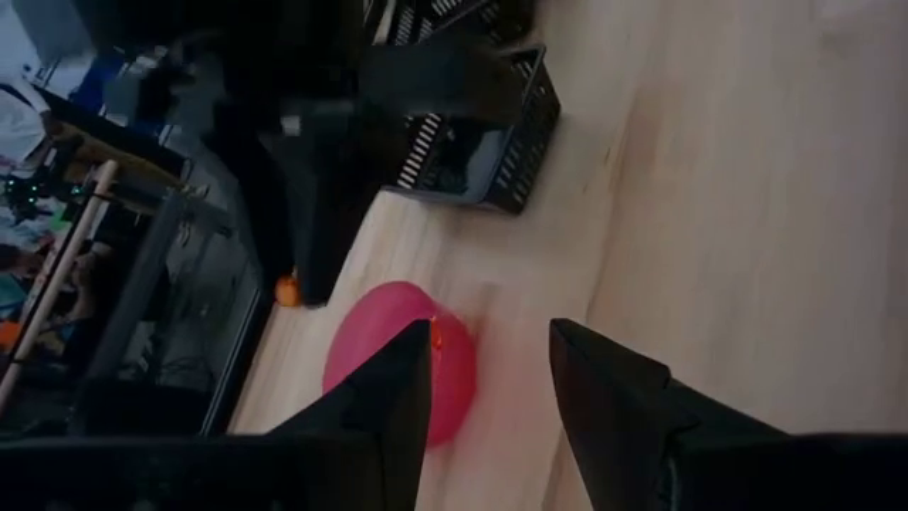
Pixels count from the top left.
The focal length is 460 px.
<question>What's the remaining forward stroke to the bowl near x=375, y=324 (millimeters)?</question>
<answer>199 mm</answer>
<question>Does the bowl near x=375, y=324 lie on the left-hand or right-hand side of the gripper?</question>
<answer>left</answer>
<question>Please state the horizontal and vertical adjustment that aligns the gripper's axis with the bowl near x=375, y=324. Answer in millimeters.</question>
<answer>left: 70 mm, then down: 101 mm</answer>
